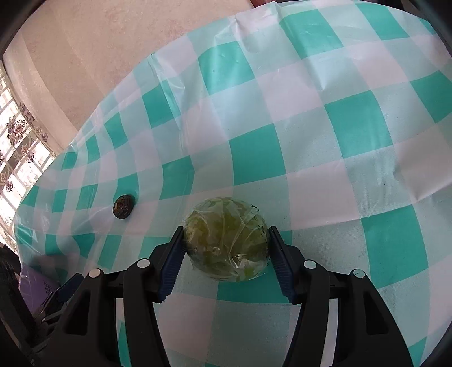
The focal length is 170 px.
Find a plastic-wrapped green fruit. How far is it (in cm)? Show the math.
Location: (225, 231)
Endpoints: (185, 239), (267, 239)
Apparent size = 267 − 185 = 82 px
Physical size ≈ 4.9 cm
Depth = focal length × physical size ÷ apparent size = 170 × 4.9 ÷ 82 = 10.2 cm
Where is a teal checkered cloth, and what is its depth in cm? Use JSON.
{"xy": [313, 112], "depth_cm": 14.4}
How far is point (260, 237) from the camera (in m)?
0.099
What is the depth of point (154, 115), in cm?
22.2
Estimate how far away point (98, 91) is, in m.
0.594
